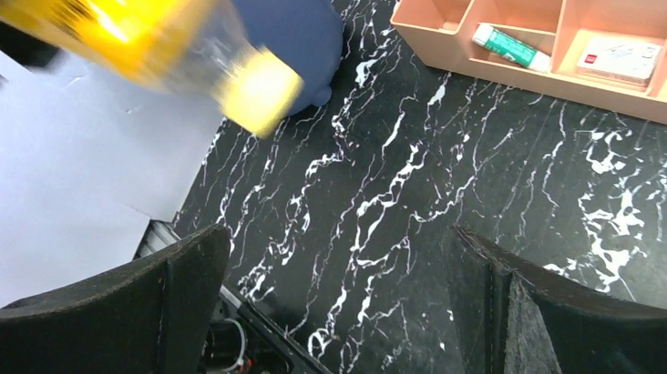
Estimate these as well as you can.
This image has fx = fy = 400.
Suppose someone mistakenly exchanged the positions of the green label at pixel (x=512, y=49) and the yellow bottle at pixel (x=144, y=17). Would the yellow bottle at pixel (x=144, y=17) end up on the right or left of the green label at pixel (x=512, y=49) from this camera's view?
Options: left | right
right

Nudging the yellow bottle at pixel (x=144, y=17) sideways with fingers on its left side in the camera's view: away from the gripper or toward the gripper?
Options: away from the gripper | toward the gripper
toward the gripper

Compared with the right side of the image, does the left side show less or more of the green label at pixel (x=512, y=49)?
Options: more | less
less

A time-of-flight sensor at the camera times light round trips. Which gives the longer round trip: the green label at pixel (x=512, y=49) or the yellow bottle at pixel (x=144, y=17)?
Options: the yellow bottle | the green label
the green label

